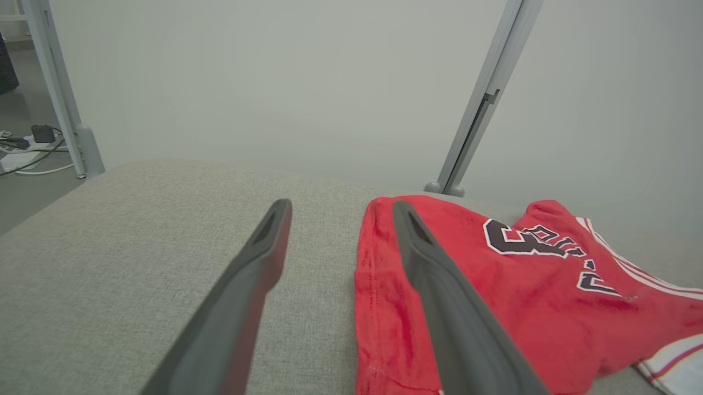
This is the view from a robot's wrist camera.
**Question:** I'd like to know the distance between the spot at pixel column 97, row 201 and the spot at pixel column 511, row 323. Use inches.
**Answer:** 17.6 inches

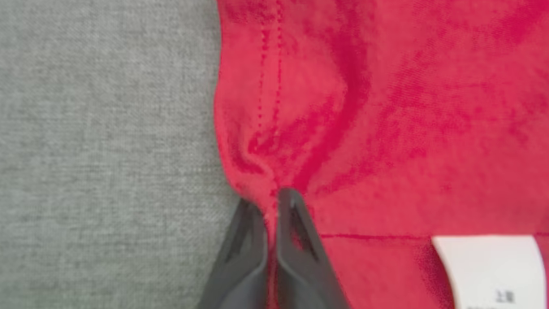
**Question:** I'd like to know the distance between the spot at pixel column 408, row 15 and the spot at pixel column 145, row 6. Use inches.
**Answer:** 3.3 inches

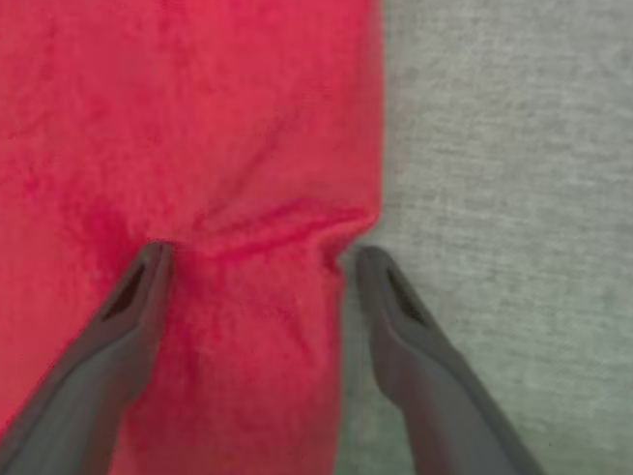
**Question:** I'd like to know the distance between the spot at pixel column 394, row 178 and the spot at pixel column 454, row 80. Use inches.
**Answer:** 0.9 inches

